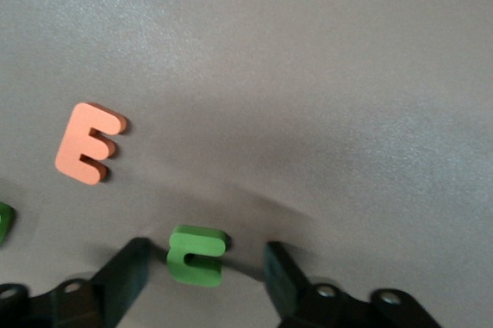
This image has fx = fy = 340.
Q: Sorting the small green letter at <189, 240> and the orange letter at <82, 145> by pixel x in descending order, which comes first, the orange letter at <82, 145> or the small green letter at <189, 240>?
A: the small green letter
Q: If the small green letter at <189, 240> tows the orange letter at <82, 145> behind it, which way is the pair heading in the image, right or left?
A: right
